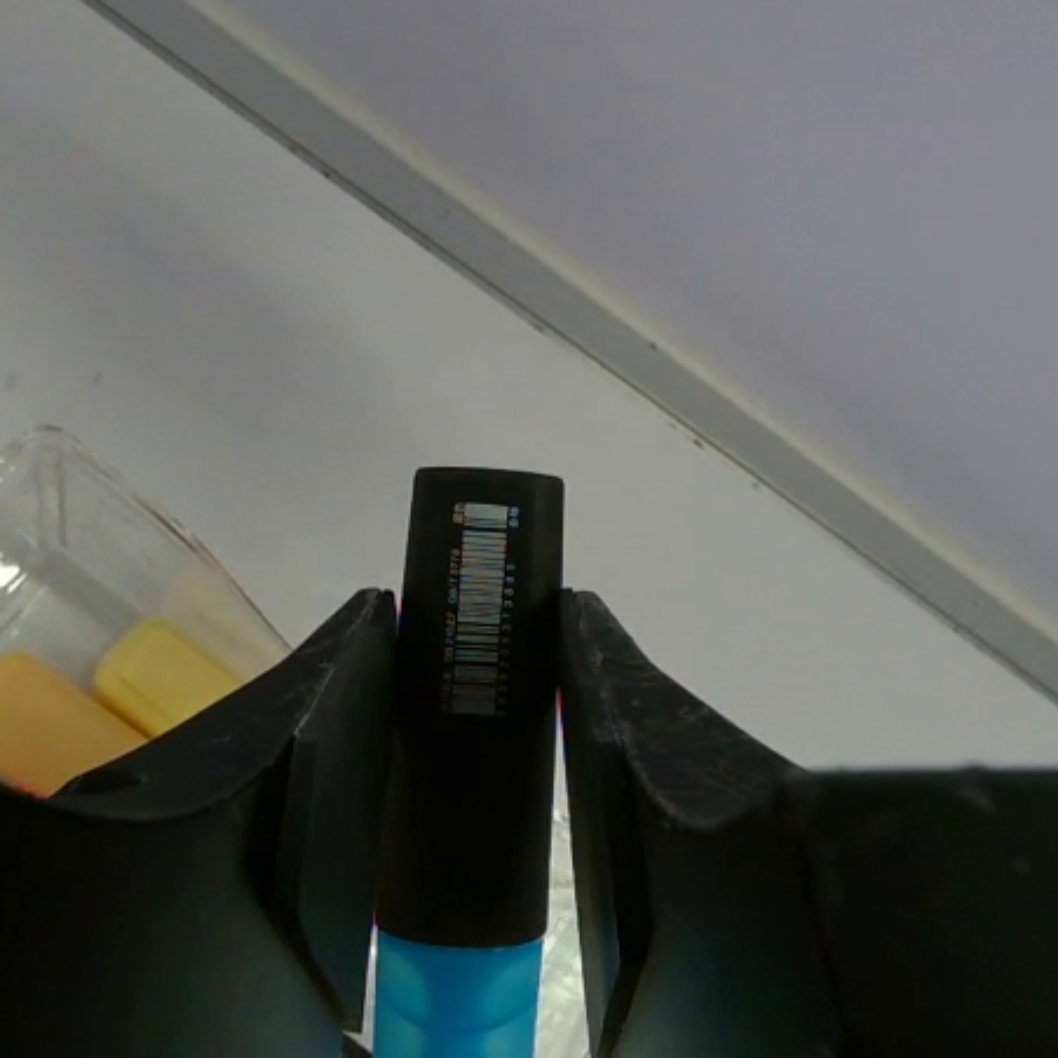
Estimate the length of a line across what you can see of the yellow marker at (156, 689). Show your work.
Physical size ≈ 2.5 cm
Edges: (129, 726), (194, 639)
Size in the image = sqrt((194 - 129)^2 + (726 - 639)^2) = 109 px
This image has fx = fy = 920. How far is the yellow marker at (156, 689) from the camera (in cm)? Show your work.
Distance = focal length * physical size / size in the image = 920 * 2.5 / 109 = 21.1 cm
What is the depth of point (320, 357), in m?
0.278
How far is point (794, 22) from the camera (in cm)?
23.5
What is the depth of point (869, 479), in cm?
35.2
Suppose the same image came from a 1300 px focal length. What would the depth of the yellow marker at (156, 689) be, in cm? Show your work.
Distance = focal length * physical size / size in the image = 1300 * 2.5 / 109 = 29.8 cm
